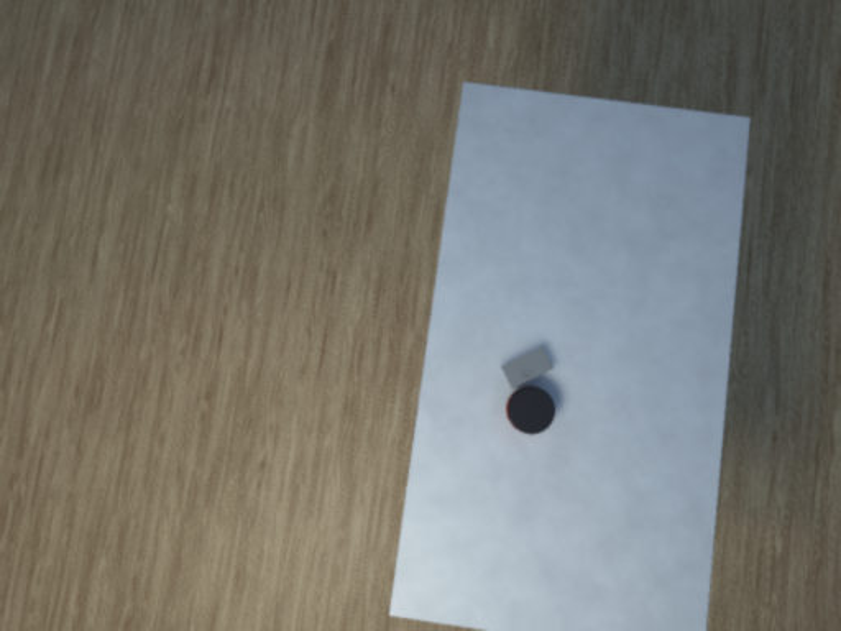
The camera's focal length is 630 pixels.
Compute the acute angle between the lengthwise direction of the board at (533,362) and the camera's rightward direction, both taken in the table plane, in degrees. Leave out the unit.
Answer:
27
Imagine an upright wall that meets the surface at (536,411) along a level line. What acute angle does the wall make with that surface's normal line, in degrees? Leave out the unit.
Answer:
0
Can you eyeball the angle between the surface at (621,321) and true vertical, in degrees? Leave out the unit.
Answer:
90
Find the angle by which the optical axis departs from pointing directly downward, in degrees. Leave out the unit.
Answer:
7
